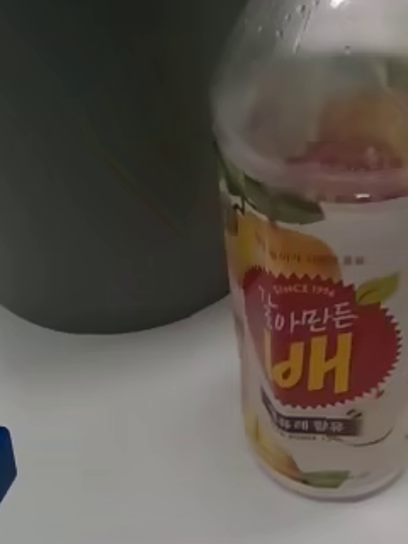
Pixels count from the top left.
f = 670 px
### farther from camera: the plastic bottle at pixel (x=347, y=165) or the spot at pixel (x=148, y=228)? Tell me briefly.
The spot at pixel (x=148, y=228) sits farther back.

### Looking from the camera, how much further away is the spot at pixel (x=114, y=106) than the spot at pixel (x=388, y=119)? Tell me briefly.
I'd say 7.8 cm.

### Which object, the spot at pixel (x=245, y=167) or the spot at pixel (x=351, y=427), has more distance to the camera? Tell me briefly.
The farther one is the spot at pixel (x=351, y=427).

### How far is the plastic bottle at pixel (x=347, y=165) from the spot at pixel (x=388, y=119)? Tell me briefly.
It's about 1.2 cm.

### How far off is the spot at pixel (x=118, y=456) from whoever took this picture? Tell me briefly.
About 25.9 cm from the camera.

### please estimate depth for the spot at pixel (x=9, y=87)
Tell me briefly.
About 20.2 cm from the camera.

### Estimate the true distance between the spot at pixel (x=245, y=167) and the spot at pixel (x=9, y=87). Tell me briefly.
About 9.0 cm, straight-line.

